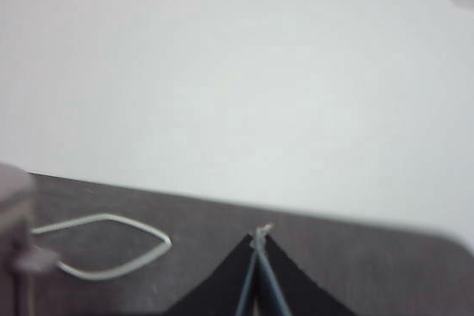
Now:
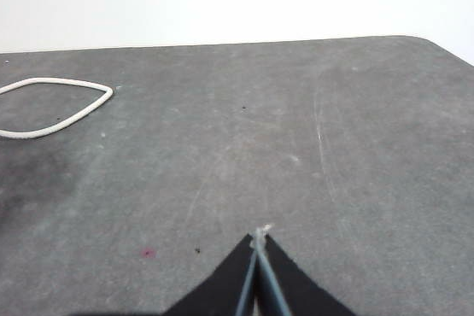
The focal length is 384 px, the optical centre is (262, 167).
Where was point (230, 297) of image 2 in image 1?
on the gripper
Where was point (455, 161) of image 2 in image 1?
out of view
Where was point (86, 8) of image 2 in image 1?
[168, 161]
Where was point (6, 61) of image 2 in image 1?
[88, 191]
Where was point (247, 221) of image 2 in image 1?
out of view
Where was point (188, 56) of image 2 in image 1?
[240, 217]
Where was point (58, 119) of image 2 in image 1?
[119, 263]
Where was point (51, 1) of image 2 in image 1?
[142, 151]
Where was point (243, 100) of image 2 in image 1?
hidden
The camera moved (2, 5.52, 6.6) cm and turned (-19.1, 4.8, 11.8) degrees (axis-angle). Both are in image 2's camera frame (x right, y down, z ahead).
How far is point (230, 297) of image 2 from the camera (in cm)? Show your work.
Same point in image 1: it moves with the camera, so can't triangulate
Estimated depth ~ 8.6 cm
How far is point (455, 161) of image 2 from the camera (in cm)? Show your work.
Same point in image 1: out of view, so can't triangulate
Estimated depth ~ 38.5 cm
